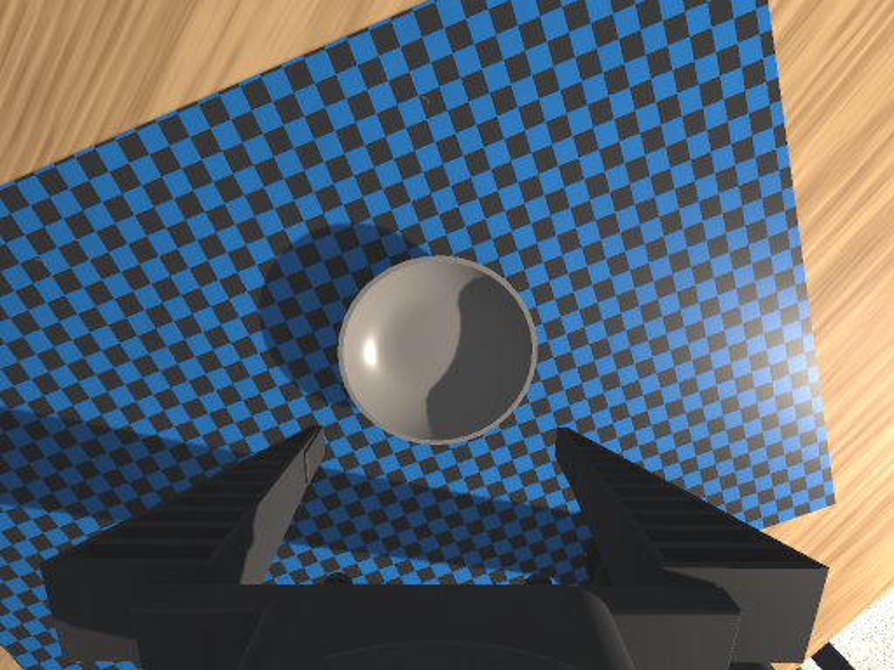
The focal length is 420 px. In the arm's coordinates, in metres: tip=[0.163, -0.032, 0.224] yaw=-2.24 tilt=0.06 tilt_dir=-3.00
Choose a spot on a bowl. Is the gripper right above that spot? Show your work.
Bowl: at (437, 349)
Going straight down, the gripper lands at: (432, 337)
Offset right in the picture ~ 0.003 m
Offset up in the picture ~ -0.009 m
Picture right, in the arm's axes = (cos(yaw), sin(yaw)) = (cos(-2.24), sin(-2.24)) = (-0.620, -0.784)
Picture up, in the arm's axes = (-sin(yaw), cos(yaw)) = (0.784, -0.620)
Move = offset right * picture right + offset up * picture up = 0.003 * (-0.620, -0.784) + (-0.009) * (0.784, -0.620) = (-0.009, 0.003) m
Goal = tip + move = (0.163, -0.032) + (-0.009, 0.003) = (0.154, -0.029) m
Length of the move = sqrt((-0.009)**2 + 0.003**2) = 0.009 m
Lined up (within 0.02 m)? 0.009 < 0.02, so yes
